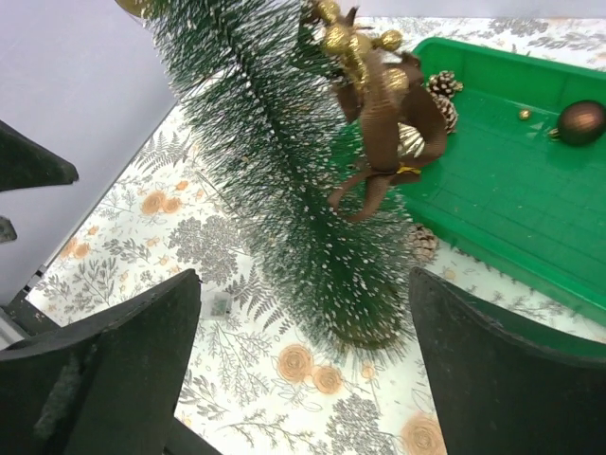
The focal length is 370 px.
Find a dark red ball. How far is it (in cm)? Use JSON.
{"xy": [579, 120], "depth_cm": 39.7}
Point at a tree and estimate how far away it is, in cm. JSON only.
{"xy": [274, 160], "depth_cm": 21.1}
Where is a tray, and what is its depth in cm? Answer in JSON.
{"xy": [501, 190], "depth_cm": 42.5}
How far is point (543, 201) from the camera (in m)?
0.403
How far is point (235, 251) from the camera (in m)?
0.504
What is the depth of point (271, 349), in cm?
42.1
